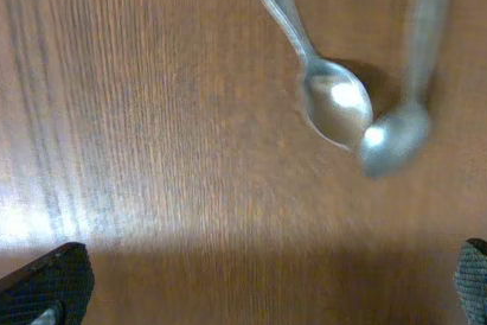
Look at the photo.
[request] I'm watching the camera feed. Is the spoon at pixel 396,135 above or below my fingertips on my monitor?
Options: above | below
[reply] above
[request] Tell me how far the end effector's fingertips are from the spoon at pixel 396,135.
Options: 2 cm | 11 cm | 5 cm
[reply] 11 cm
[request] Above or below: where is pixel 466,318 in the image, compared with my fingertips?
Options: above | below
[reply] below
